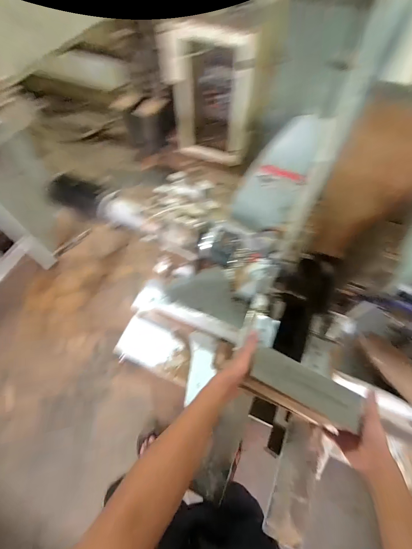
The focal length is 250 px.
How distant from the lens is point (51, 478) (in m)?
1.247

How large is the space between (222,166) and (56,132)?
4.178 ft

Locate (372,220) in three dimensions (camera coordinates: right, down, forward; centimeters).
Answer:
(38.4, -12.4, 58.4)

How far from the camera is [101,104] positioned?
203.1cm

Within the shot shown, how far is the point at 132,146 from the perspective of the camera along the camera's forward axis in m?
1.889

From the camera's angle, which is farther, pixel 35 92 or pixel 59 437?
pixel 35 92

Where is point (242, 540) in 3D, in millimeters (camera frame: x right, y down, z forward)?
(69, 503, 477)

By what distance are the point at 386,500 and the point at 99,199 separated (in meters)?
0.907

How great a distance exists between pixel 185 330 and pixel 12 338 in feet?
3.802

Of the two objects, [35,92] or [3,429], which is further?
[35,92]

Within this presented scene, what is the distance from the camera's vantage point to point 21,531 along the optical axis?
1159mm

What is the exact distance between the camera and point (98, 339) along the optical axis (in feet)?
4.668

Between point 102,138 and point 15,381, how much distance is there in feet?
5.449

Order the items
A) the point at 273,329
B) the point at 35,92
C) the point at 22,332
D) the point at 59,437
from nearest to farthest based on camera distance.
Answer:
the point at 273,329, the point at 59,437, the point at 22,332, the point at 35,92

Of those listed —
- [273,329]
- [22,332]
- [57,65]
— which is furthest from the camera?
[57,65]

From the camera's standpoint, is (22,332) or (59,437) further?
(22,332)

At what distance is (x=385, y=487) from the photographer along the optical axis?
0.403 m

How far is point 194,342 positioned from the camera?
33.29 inches

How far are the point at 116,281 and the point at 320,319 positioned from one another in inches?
46.29

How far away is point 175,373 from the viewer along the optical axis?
85.2 cm

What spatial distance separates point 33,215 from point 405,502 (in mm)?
1936

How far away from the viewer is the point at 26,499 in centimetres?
120.2

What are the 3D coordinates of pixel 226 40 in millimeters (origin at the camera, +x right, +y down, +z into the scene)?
(108, -1219, 1315)
